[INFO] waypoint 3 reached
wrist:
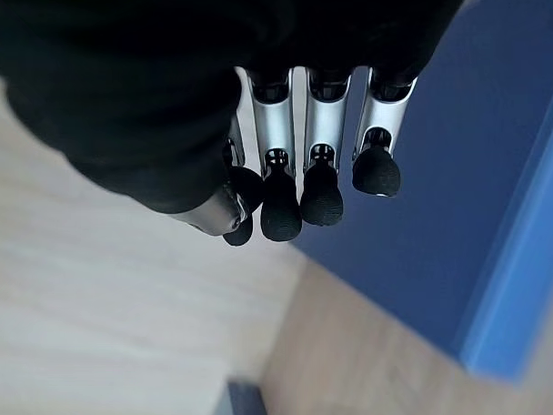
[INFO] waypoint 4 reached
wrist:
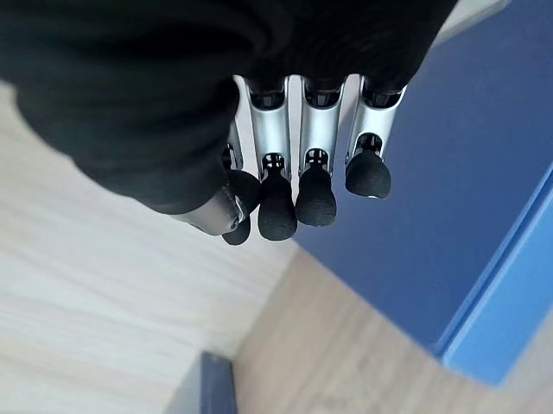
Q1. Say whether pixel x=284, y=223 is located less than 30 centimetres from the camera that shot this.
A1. Yes.

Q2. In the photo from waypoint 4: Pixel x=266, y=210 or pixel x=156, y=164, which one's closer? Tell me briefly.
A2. Looks like pixel x=156, y=164.

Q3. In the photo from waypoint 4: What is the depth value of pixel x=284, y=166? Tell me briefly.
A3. Maybe 13.8 centimetres.

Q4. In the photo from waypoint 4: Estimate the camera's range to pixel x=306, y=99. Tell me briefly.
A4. About 12.3 centimetres from the camera.

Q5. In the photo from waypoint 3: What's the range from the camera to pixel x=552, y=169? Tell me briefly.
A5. Depth: 15.2 centimetres.

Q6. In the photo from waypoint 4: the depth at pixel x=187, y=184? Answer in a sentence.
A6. It's 6.5 centimetres away.

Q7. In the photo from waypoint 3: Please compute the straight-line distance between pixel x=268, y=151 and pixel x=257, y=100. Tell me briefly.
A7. About 2.4 centimetres.

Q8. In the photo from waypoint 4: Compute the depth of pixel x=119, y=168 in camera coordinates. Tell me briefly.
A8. Around 5.4 centimetres.

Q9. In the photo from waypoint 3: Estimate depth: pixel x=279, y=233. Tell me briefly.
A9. Roughly 11.5 centimetres.

